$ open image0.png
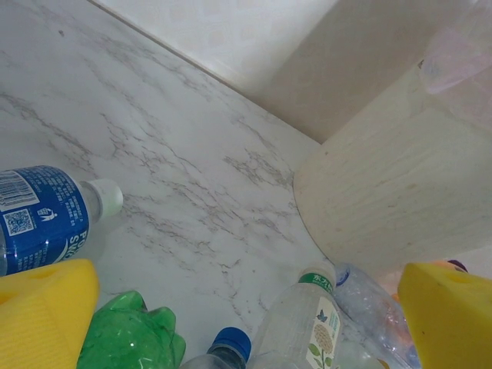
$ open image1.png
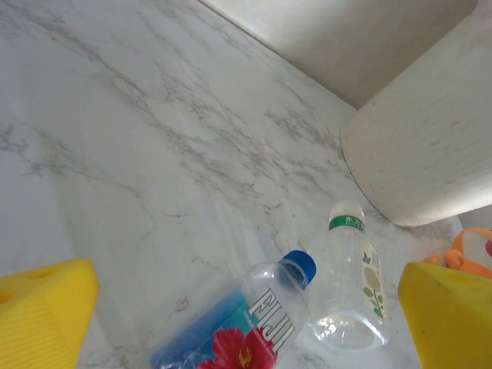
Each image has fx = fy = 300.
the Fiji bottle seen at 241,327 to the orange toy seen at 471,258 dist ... 45.2 cm
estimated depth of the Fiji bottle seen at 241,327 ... 18.2 cm
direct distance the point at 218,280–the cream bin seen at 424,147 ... 31.5 cm
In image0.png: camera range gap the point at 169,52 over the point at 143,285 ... 20.1 cm
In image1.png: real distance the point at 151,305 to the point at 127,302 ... 1.7 cm
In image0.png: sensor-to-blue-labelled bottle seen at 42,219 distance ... 16.4 cm
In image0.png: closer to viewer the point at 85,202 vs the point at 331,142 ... The point at 85,202
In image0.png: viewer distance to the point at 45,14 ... 32.8 cm
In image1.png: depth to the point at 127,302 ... 19.9 cm
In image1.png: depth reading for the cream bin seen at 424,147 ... 38.6 cm
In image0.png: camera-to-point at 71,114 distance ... 28.2 cm
